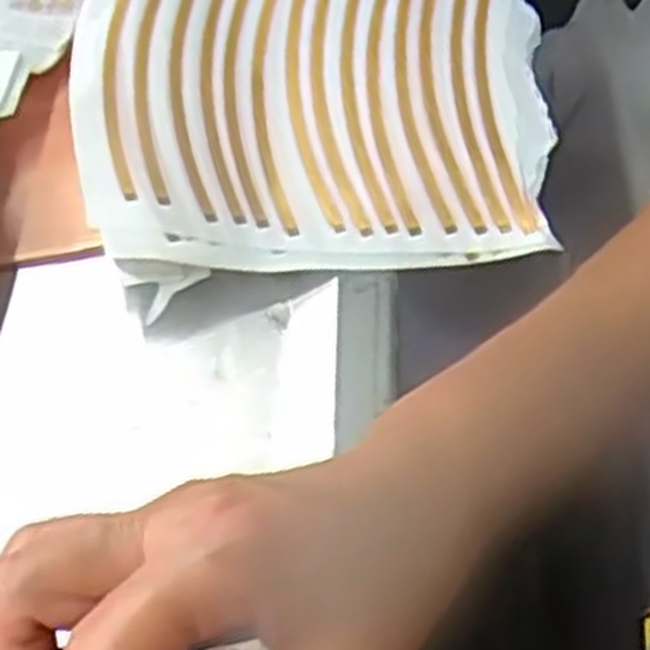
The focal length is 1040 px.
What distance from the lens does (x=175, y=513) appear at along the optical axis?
0.244 m

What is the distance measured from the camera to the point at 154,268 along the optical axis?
41.2 cm

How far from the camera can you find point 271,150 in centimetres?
44.9

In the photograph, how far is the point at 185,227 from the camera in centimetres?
41.8

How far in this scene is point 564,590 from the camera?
1.054 feet

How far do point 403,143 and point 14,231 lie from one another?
168 millimetres

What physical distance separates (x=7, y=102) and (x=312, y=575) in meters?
0.305

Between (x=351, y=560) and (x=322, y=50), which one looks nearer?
(x=351, y=560)

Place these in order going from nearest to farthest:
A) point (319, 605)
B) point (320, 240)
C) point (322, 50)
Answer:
point (319, 605), point (320, 240), point (322, 50)

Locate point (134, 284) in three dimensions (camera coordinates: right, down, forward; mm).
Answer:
(-76, -16, 420)

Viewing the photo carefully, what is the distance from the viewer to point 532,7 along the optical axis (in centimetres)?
51.4

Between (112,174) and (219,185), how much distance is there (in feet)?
0.142

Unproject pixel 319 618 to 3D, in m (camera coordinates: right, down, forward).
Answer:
(-0.001, 0.068, 0.237)

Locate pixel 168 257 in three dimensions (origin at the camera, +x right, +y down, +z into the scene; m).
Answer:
(-0.060, -0.026, 0.408)

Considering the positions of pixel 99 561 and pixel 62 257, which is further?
pixel 62 257

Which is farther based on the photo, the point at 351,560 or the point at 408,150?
the point at 408,150

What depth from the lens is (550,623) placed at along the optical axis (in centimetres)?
32.9

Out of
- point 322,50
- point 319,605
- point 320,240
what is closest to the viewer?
point 319,605

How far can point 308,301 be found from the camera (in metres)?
0.417

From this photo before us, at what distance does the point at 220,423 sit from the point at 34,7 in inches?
9.76

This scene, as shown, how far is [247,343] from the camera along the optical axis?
405mm

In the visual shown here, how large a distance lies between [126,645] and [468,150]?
285 millimetres

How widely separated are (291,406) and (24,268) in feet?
0.437
